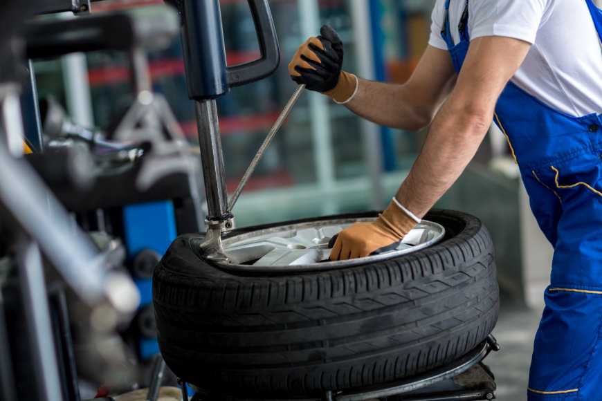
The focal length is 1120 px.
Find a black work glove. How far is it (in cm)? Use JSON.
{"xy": [319, 61], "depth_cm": 232.6}
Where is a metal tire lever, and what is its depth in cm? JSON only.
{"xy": [265, 145], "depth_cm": 208.7}
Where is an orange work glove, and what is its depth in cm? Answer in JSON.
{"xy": [374, 233], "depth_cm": 195.6}
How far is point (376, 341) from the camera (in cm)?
176.5
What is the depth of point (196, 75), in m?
1.856
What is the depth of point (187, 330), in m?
1.825
